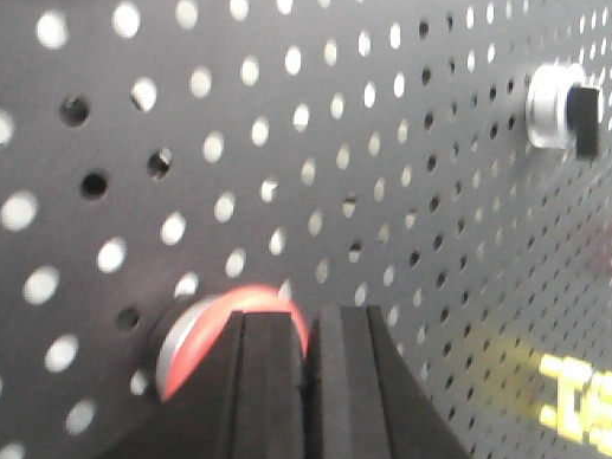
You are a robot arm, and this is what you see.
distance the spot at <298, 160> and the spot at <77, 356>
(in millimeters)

80 mm

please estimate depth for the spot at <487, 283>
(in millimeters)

275 mm

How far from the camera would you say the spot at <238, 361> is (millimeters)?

93 mm

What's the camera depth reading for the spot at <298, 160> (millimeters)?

174 mm

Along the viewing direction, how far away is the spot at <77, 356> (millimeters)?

140 mm

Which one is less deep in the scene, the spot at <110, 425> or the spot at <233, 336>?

the spot at <233, 336>

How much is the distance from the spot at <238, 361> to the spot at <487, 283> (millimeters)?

205 mm

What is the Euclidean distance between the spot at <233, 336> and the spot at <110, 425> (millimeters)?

68 mm

